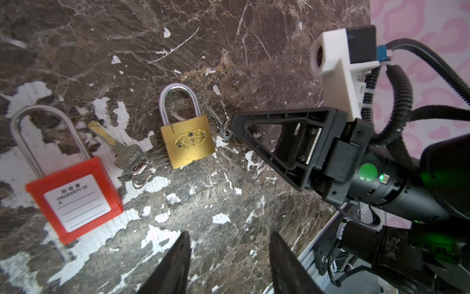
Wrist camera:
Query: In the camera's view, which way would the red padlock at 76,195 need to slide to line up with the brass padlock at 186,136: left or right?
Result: right
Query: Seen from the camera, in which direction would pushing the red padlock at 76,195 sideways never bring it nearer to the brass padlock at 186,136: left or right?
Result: left
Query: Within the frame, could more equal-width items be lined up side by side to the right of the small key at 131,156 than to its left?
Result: yes
